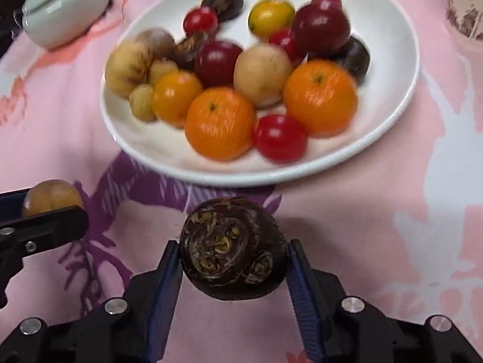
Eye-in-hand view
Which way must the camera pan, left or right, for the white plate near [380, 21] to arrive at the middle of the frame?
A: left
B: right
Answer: B
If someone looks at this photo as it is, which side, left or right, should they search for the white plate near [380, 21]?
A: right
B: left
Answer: A
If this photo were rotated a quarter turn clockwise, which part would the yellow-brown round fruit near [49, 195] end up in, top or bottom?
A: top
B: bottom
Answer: A
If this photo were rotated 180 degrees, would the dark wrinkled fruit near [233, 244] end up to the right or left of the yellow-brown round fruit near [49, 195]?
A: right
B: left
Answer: B
